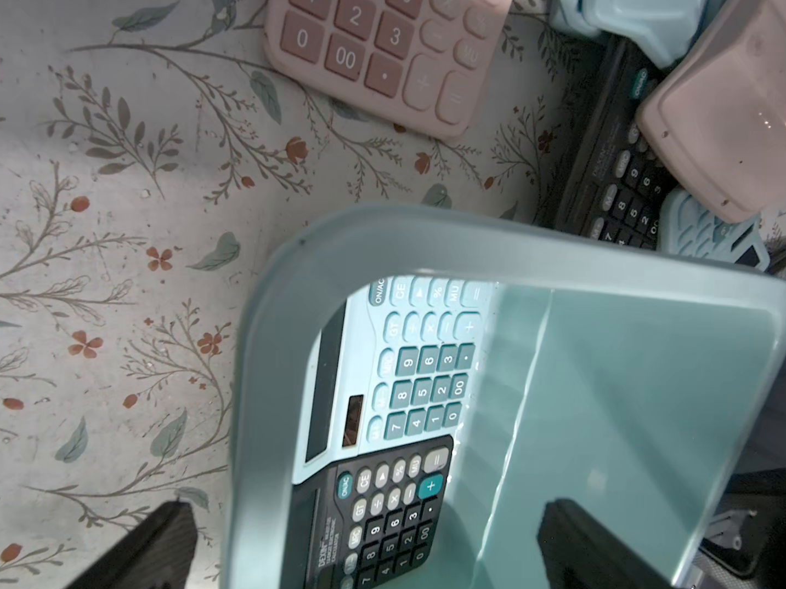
Operator: If only the gripper can be moved, which way, right or left, should it go in the camera image to line up with the black calculator seen at x=611, y=169?
Robot: right
Operator: Would a gripper starting at the left edge of the image have less or more risk of hitting the black calculator seen at x=611, y=169 than one at the right edge?
Robot: less
Operator: With image rows numbered from the top starting at zero, is the row number of the light-blue calculator seen at x=417, y=375 larger than that of the pink calculator seen at x=383, y=44?
Robot: yes
Operator: Once the picture is rotated 180 degrees, which would have the larger top-origin y pixel value, the black calculator seen at x=611, y=169 or the pink calculator seen at x=383, y=44?
Robot: the pink calculator
